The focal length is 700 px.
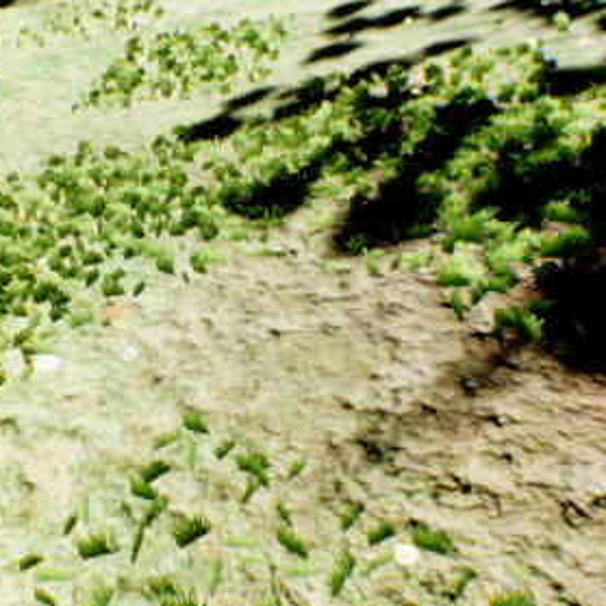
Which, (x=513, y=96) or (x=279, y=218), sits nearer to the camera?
(x=279, y=218)

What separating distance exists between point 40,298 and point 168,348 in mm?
768

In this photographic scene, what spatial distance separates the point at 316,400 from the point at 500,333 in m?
0.62

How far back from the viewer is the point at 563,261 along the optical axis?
2644 millimetres

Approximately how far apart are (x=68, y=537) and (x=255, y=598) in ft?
1.83

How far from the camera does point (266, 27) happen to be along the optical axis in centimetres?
594

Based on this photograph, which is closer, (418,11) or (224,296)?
(224,296)

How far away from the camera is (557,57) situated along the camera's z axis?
4.21 meters

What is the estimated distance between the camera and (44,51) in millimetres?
6483

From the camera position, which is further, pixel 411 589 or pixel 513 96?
pixel 513 96

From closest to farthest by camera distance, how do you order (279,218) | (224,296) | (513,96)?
(224,296) → (279,218) → (513,96)

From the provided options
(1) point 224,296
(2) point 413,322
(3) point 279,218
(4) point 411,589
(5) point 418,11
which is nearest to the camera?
(4) point 411,589

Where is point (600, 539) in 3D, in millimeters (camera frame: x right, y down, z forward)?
(671, 550, 1791)

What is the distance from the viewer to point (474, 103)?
3737 millimetres

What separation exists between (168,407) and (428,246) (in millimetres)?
1262

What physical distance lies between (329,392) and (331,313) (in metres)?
0.43

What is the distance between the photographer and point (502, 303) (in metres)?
2.57

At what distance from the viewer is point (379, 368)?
2.34 metres

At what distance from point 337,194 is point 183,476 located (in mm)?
1766

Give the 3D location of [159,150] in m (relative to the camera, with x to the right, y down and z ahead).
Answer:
(-0.89, -0.93, 4.12)

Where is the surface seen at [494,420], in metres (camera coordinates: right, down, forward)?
(0.52, 0.33, 2.12)

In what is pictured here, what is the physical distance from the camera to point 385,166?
3.42m

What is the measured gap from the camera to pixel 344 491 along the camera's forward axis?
6.33 feet
